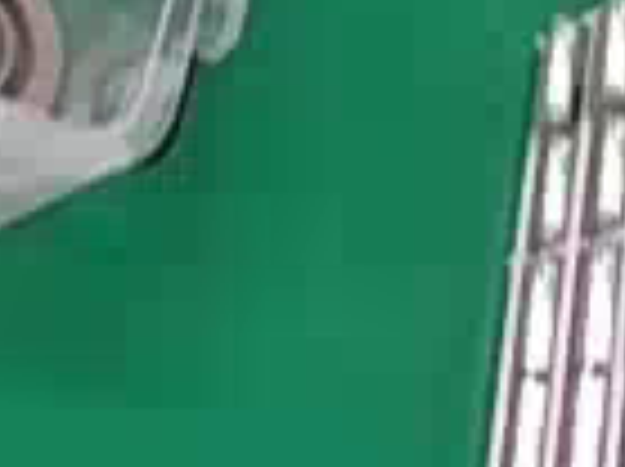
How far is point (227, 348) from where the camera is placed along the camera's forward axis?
489 millimetres

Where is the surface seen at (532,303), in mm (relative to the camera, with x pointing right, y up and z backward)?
(131, -42, -583)

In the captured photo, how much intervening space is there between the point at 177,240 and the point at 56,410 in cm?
10.5

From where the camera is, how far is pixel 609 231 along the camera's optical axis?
0.556 metres

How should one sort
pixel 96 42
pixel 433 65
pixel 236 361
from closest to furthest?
pixel 96 42 → pixel 236 361 → pixel 433 65

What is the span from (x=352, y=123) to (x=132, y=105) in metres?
0.247

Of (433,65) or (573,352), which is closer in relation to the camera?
(573,352)

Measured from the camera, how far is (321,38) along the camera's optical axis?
1.859ft

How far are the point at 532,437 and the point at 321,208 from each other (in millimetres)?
176

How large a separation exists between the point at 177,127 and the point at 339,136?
0.372 ft

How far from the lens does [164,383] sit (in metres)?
0.464

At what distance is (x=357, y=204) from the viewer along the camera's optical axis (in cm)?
55.7

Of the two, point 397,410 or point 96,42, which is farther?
point 397,410

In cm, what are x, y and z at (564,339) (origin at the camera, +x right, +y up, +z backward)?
(14.3, -6.1, -55.2)

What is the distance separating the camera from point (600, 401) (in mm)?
514

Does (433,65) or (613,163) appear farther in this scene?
(433,65)

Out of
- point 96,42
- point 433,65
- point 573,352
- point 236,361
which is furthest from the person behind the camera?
point 433,65

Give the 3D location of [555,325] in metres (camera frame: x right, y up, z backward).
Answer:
(0.139, -0.054, -0.560)

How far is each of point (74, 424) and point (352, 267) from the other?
0.607ft

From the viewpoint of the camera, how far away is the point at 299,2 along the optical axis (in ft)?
1.844

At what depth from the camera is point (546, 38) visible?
2.171 feet

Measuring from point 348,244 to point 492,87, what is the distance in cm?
16.7

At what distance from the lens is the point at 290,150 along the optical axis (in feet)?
1.763
